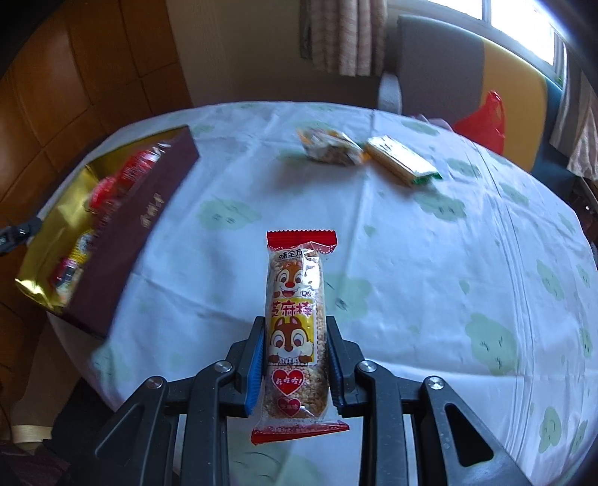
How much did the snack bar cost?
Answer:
I can't tell the snack bar's price from the photo.
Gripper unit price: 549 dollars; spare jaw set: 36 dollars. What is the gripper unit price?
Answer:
The gripper unit price is 549 dollars.
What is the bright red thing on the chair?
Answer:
It looks like a red plastic bag.
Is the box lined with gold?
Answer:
Yes, it is.
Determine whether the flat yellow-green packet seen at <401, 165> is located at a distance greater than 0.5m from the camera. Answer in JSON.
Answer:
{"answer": false}
